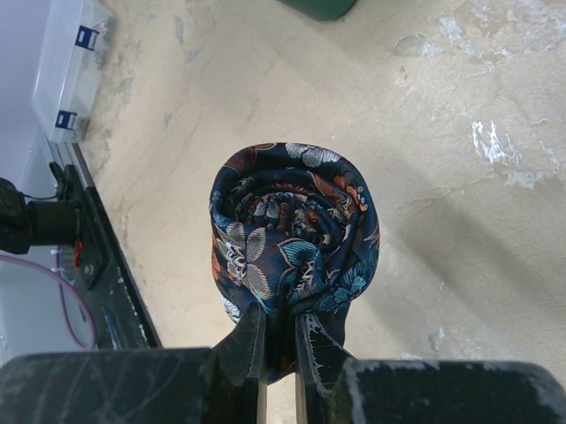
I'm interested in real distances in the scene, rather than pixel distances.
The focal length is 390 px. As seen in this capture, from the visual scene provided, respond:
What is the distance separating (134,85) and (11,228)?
0.23 metres

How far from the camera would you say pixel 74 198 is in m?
0.57

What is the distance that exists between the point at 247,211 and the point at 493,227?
132 mm

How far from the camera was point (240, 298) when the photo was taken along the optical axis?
139 millimetres

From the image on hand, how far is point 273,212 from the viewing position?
0.15m

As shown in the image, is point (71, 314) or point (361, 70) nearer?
point (361, 70)

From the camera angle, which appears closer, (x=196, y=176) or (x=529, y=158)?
(x=529, y=158)

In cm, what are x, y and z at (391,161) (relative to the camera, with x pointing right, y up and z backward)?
(6.7, 3.1, -23.7)

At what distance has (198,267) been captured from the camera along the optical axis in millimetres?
373

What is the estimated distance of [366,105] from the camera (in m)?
0.25

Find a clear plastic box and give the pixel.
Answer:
[71, 67]

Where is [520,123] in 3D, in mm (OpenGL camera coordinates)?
(119, 45, -190)

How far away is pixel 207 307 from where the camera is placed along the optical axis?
1.189ft

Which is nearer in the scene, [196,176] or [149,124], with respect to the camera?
[196,176]

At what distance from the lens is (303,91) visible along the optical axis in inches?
11.35

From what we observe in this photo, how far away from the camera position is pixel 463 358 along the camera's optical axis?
0.670ft

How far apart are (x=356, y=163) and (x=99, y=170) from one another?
1.383 feet
